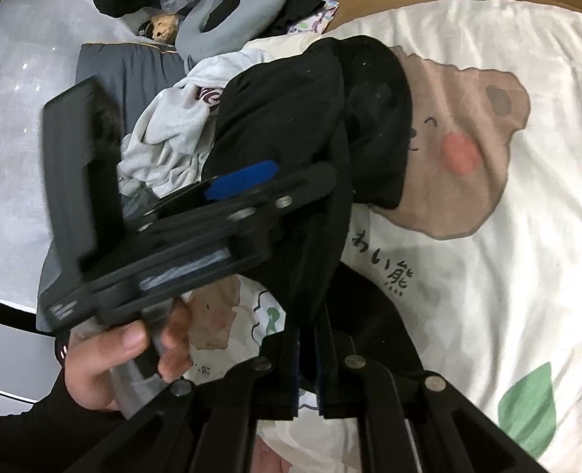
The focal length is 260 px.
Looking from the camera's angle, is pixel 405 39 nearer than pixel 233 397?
No

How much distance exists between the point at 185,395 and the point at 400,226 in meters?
0.20

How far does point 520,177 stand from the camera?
0.416 ft

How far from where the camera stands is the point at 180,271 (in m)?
0.09

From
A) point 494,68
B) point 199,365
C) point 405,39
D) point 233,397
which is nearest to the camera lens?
point 233,397

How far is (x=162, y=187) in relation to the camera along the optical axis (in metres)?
0.44

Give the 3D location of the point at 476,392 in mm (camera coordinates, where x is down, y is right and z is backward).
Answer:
(109, 128, -122)

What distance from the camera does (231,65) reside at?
1.163 feet

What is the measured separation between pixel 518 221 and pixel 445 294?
7.7 centimetres

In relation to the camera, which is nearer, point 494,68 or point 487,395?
point 487,395

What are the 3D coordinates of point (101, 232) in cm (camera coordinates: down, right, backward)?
(-0.2, -8.2, -9.0)

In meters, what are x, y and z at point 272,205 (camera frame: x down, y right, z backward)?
(-0.014, -0.008, -0.117)

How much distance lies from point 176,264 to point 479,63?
0.932ft

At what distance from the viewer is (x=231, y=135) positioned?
0.901 ft

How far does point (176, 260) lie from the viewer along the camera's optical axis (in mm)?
89

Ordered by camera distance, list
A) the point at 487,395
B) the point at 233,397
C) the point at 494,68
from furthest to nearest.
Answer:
the point at 494,68 > the point at 487,395 > the point at 233,397

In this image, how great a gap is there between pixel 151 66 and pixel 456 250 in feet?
2.46

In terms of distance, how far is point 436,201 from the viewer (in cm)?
18.0

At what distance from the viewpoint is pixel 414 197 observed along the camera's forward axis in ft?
0.65

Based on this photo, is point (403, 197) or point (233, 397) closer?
point (233, 397)

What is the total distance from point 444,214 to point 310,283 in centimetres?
12.8

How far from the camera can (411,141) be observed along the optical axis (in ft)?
0.67
